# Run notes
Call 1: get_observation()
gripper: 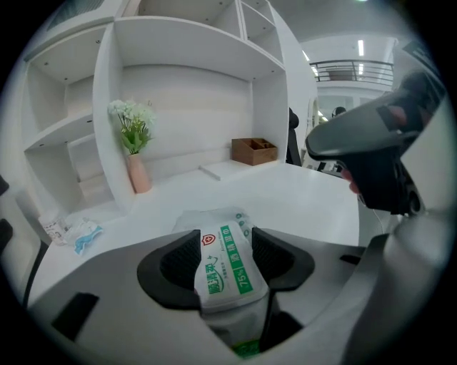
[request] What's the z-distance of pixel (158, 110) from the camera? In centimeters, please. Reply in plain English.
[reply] The camera sees pixel (158, 110) at a depth of 34.5 centimetres.
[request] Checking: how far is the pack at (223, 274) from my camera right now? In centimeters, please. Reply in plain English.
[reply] The z-distance from the camera to the pack at (223, 274) is 7.6 centimetres.
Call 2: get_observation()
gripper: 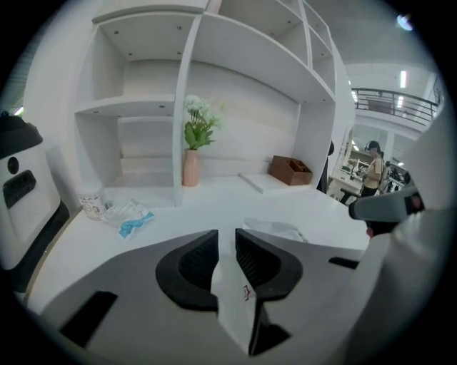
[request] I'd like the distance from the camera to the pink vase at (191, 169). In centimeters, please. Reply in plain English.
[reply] In camera coordinates, the pink vase at (191, 169) has a depth of 35.4 centimetres.
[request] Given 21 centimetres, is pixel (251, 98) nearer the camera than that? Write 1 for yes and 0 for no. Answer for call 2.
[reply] 0
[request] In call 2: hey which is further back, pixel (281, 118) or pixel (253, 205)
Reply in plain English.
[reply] Seen from the camera, of pixel (281, 118) and pixel (253, 205) the further one is pixel (281, 118).
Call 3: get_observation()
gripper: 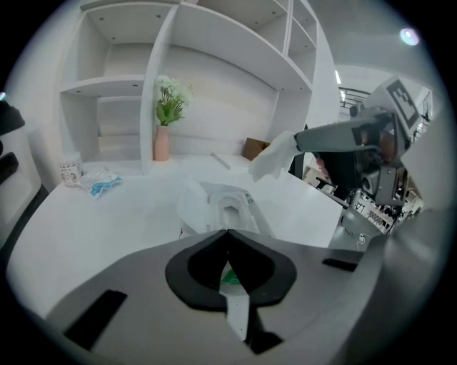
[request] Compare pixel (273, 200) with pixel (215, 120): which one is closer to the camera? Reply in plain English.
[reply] From the camera's viewpoint, the closer of pixel (273, 200) and pixel (215, 120) is pixel (273, 200).
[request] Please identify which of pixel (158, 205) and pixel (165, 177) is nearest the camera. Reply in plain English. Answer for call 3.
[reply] Looking at pixel (158, 205) and pixel (165, 177), what sits nearer the lens is pixel (158, 205).
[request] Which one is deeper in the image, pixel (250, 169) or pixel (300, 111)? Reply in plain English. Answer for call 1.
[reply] In terms of distance to the camera, between pixel (300, 111) and pixel (250, 169) the larger belongs to pixel (300, 111).
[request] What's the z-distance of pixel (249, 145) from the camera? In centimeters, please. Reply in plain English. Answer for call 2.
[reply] The picture puts pixel (249, 145) at a depth of 52.9 centimetres.
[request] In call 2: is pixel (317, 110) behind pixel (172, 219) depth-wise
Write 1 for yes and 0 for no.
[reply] 1
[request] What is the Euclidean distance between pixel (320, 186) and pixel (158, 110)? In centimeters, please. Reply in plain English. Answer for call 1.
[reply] The vector from pixel (320, 186) to pixel (158, 110) has a length of 66.3 centimetres.
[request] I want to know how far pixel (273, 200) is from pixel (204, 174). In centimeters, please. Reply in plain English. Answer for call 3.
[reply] Pixel (273, 200) and pixel (204, 174) sit about 22.6 centimetres from each other.
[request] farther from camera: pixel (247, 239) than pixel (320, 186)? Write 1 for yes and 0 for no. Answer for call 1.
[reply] 0
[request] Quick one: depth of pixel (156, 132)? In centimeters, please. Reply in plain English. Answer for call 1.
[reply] Relative to the camera, pixel (156, 132) sits at a depth of 37.1 centimetres.
